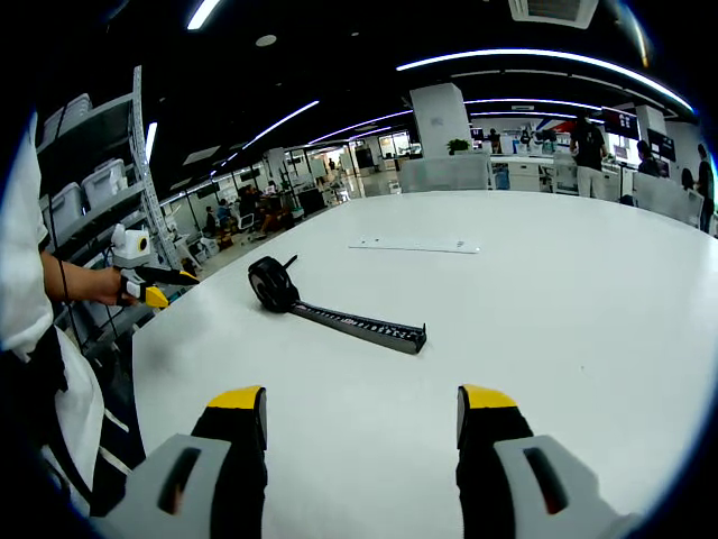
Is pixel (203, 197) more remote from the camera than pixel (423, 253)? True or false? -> True
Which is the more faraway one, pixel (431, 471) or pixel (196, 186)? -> Pixel (196, 186)
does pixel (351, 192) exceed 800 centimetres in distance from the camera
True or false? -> False
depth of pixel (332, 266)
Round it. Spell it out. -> Forty-nine centimetres
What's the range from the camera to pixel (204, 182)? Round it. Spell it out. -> Four hundred seventy-two centimetres
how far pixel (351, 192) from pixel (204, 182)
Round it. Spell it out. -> Three hundred eighty-five centimetres
